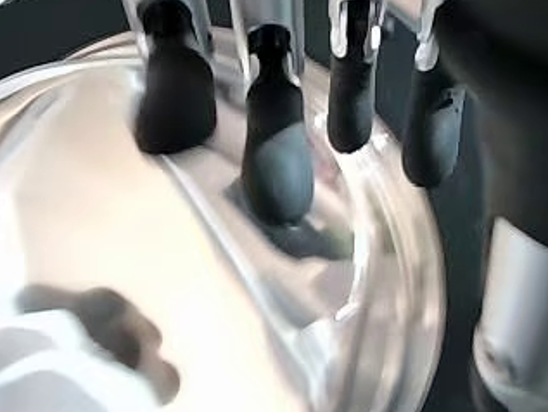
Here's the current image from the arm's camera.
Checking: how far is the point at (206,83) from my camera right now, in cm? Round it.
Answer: 13 centimeters
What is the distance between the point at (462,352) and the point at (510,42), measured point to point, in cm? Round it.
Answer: 26 centimeters
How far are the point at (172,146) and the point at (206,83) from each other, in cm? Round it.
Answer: 2 centimeters
